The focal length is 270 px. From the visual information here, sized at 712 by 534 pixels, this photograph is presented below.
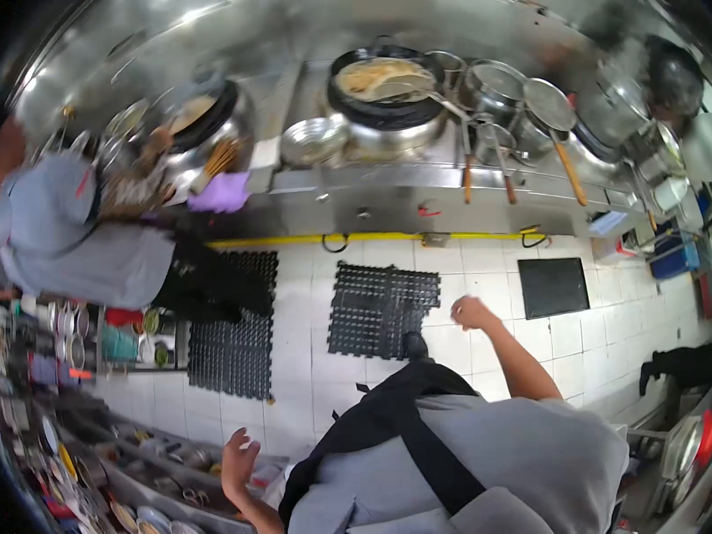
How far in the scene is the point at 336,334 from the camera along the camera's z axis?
1403 millimetres

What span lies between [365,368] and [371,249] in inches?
25.70

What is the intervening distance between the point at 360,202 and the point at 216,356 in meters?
1.207

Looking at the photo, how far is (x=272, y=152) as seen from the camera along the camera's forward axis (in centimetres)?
84.7

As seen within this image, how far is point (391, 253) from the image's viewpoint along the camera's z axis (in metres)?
1.537

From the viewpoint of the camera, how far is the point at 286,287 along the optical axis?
1494 mm

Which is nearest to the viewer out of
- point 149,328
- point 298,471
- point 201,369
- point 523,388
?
point 298,471

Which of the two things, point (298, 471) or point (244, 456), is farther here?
point (244, 456)

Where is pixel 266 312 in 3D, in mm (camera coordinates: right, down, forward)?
(-495, 248, 1433)

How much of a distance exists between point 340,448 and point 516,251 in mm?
1587

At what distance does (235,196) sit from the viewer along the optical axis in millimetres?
857

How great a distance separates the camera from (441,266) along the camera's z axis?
1.514 meters

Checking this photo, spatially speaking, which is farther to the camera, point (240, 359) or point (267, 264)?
point (267, 264)

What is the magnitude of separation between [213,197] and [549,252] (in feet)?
6.219

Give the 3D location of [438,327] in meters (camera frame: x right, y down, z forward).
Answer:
(0.436, 0.325, 1.392)

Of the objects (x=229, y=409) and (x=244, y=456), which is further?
(x=229, y=409)

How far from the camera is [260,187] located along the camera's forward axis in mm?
833

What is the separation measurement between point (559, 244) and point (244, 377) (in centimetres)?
218.5

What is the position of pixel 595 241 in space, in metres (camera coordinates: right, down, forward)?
(1.800, -0.197, 1.465)

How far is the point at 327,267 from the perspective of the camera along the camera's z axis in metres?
1.519

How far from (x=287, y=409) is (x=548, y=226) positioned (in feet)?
6.463

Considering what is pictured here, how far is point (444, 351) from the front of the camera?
1363 millimetres

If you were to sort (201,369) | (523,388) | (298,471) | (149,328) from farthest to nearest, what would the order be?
1. (201,369)
2. (149,328)
3. (523,388)
4. (298,471)
